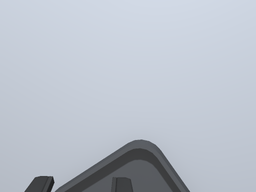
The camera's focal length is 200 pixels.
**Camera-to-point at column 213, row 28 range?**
19.0 centimetres

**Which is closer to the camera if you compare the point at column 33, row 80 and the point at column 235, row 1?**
The point at column 235, row 1

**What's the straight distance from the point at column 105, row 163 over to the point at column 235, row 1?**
20.1 centimetres

